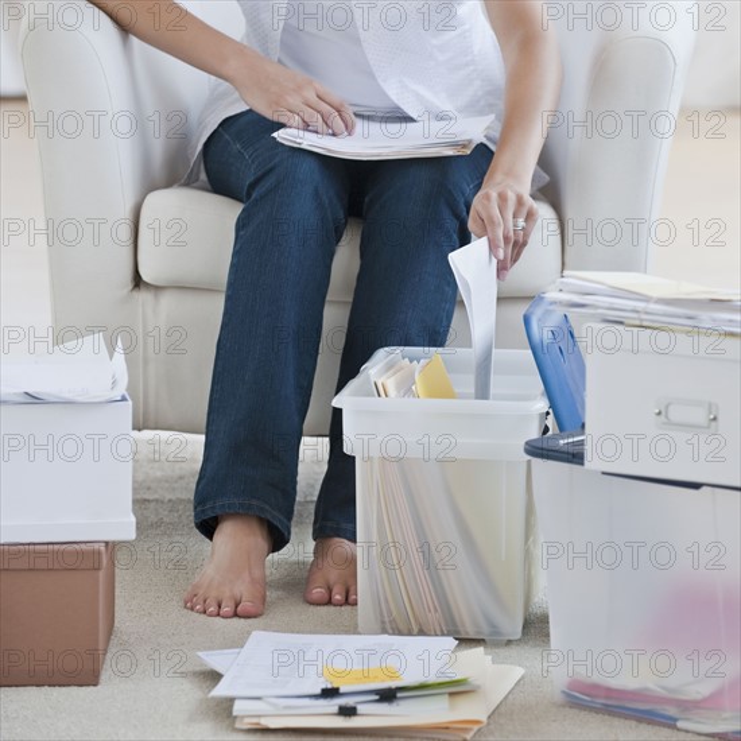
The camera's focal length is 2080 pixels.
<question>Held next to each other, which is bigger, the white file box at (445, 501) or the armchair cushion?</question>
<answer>The armchair cushion.</answer>
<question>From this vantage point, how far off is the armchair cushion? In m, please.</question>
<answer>That's 2.83 m.</answer>
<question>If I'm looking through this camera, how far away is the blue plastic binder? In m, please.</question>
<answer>Somewhere near 2.39 m.</answer>
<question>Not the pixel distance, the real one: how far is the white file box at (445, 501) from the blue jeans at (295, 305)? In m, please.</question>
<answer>~0.36 m</answer>
